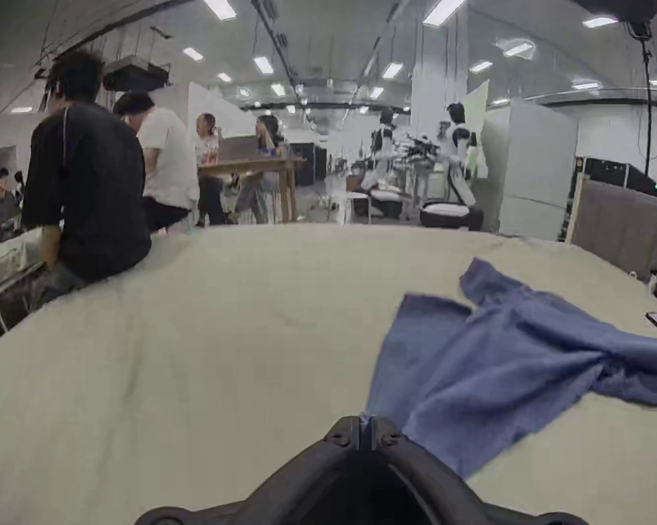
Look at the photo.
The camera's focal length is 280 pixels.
Depth to the spot at (328, 96), please. [inches] Round it. 278 inches
Checking: how far is the spot at (506, 261) from my camera right now? [inches] Round it. 27 inches
Let me check the distance from the spot at (466, 415) to the spot at (380, 155). [inches] Round it. 144 inches
How much farther from the camera is the spot at (380, 155) than the spot at (309, 348)? [inches] Round it. 124 inches
From the camera, how far is the spot at (231, 337)? [inches] Round it. 14 inches
What's the distance to the spot at (584, 383) from the camera position? [inches] Round it. 8 inches
